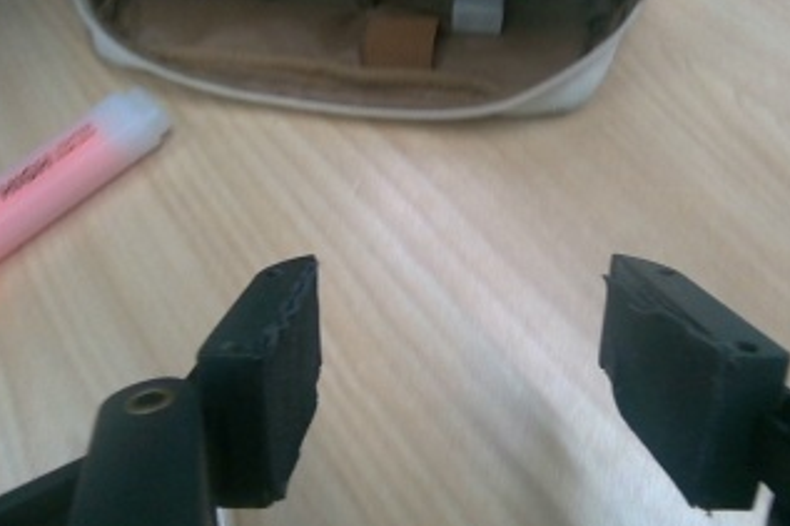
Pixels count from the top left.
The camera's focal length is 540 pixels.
[INFO] the brown tag at (399, 33) aperture needed (inches): 1.0
[INFO] depth reading for the brown tag at (399, 33) (inches): 7.4
